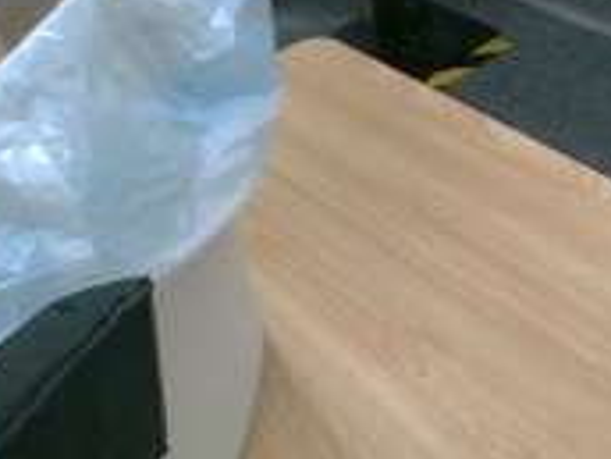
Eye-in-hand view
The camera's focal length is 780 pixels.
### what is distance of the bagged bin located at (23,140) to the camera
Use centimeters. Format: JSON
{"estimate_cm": 19.2}

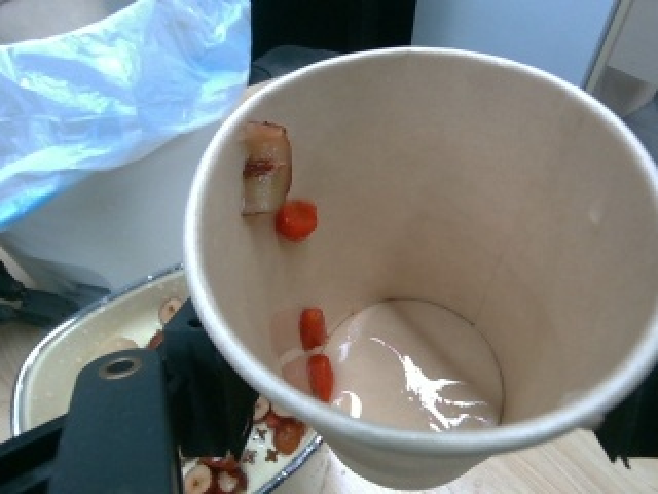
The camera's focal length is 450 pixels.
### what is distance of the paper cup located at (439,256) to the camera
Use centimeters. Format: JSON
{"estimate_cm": 15.1}

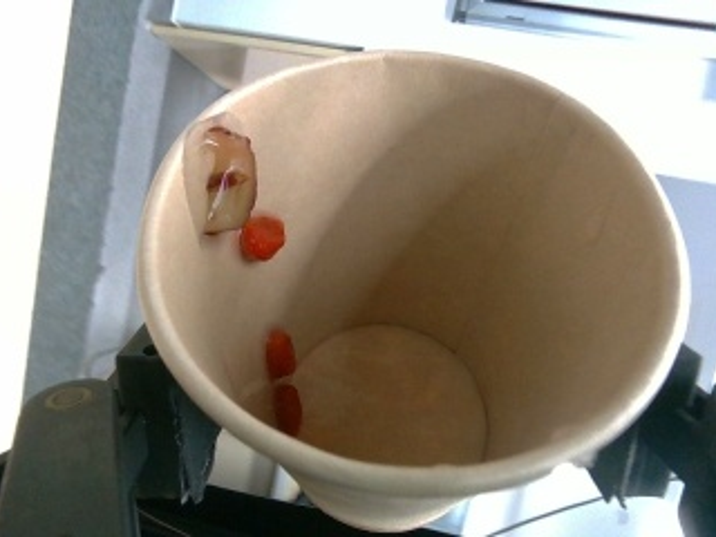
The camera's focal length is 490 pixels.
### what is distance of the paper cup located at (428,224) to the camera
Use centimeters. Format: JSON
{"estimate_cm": 13.5}

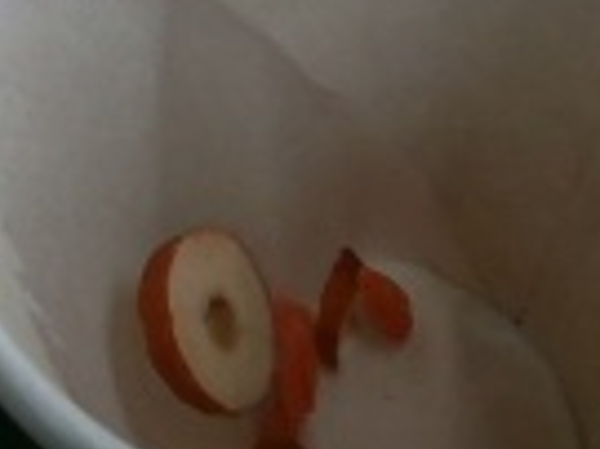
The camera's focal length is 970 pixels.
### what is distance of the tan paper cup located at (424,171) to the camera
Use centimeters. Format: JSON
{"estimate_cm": 15.1}

